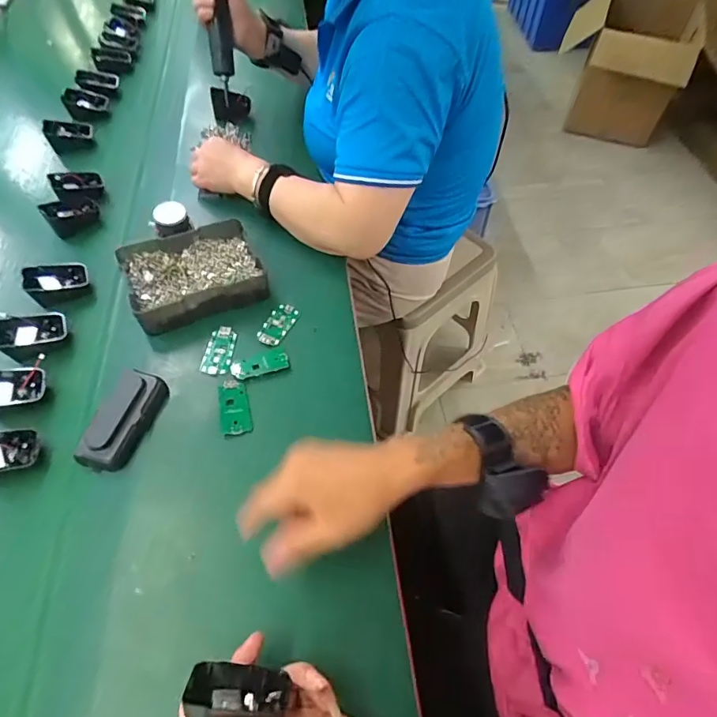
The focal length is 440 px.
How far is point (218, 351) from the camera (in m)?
0.52
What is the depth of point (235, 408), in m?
0.48
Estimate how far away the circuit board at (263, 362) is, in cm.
51.3
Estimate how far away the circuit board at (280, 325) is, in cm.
55.0
